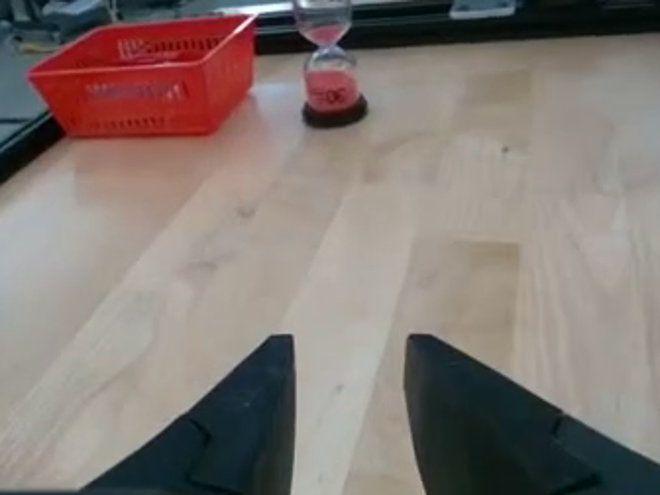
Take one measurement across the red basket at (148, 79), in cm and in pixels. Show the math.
True size ≈ 16.1 cm
Edges: (37, 87), (252, 72)
Size in pixels = √((252 - 37)² + (87 - 72)²) = 216 px
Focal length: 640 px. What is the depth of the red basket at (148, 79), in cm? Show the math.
Distance = focal length · true size / size in pixels = 640 · 16.1 / 216 = 47.7 cm
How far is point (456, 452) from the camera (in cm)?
8.0
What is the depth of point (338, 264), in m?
0.302
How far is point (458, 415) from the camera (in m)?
0.080
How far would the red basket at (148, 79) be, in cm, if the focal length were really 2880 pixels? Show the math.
Distance = focal length · true size / size in pixels = 2880 · 16.1 / 216 = 214.7 cm
